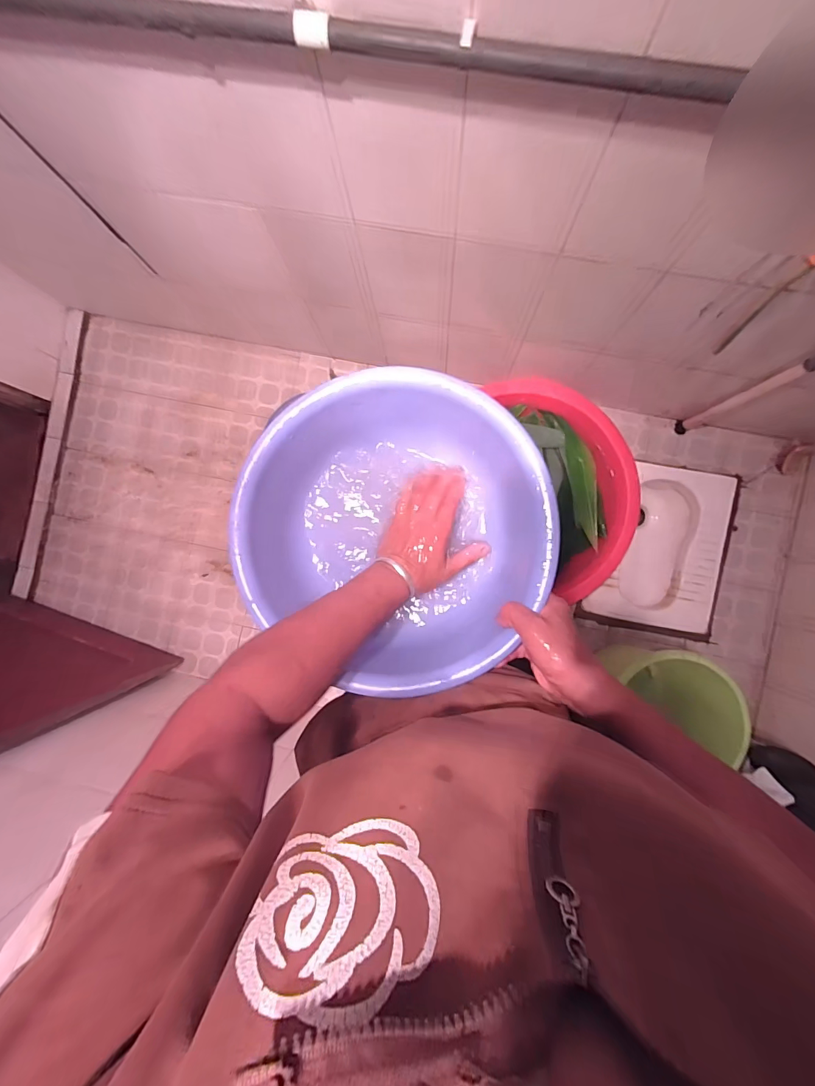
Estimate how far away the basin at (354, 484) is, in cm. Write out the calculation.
Endpoints: (229, 532), (559, 532)
Physical size ≈ 38.4 cm
Size in the image = 559 − 229 = 330 px
Focal length ≈ 390 px
Distance from the camera = focal length × physical size ÷ size in the image = 390 × 38.4 ÷ 330 = 45.4 cm
